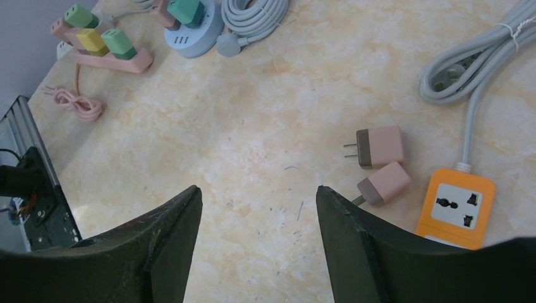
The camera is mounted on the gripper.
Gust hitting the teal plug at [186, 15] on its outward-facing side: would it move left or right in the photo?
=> Right.
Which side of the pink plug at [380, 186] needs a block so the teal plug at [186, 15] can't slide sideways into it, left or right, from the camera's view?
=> Left.
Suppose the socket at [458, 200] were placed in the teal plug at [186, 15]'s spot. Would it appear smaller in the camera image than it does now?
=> Yes.
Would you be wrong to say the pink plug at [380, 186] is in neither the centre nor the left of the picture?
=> No.
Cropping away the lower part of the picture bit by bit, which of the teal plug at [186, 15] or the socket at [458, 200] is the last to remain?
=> The teal plug.
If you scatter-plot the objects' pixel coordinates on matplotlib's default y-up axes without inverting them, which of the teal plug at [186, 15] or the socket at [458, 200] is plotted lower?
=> The teal plug.
